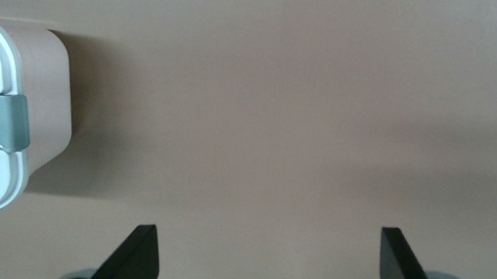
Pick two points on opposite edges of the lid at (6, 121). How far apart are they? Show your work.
Physical span ≈ 20.2 cm
Endpoints: (6, 33), (6, 205)
Span in pixels = 205 - 33 = 172 px
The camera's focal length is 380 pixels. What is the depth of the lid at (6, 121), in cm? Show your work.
Depth = focal length × physical span / span in pixels = 380 × 20.2 / 172 = 44.6 cm
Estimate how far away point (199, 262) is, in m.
0.62
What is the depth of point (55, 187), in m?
0.60
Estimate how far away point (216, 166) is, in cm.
58.6
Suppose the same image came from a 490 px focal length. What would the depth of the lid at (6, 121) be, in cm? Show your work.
Depth = focal length × physical span / span in pixels = 490 × 20.2 / 172 = 57.5 cm
